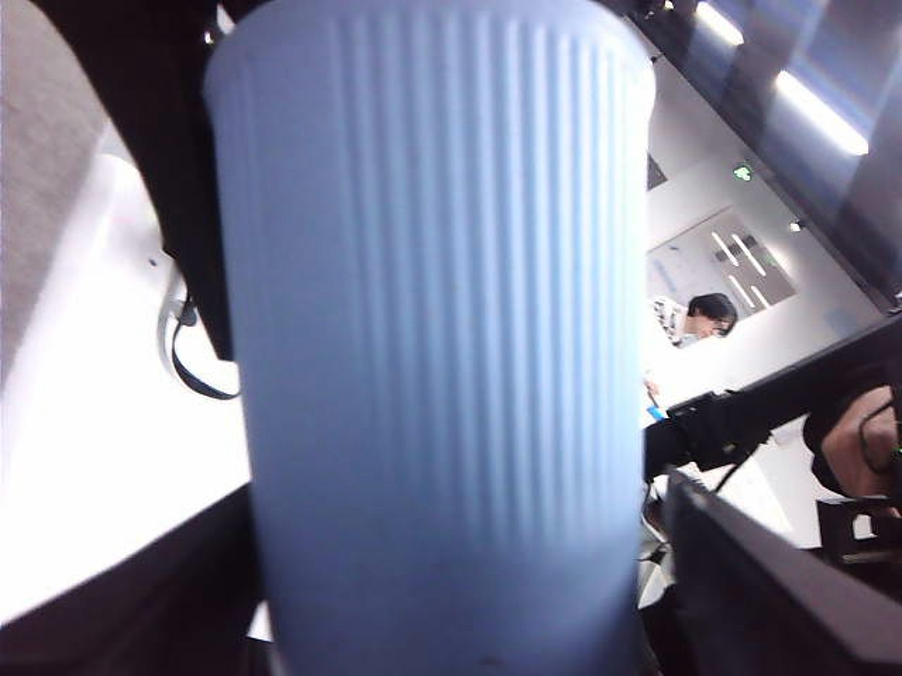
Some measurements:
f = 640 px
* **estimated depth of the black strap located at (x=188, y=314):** 41.7 centimetres
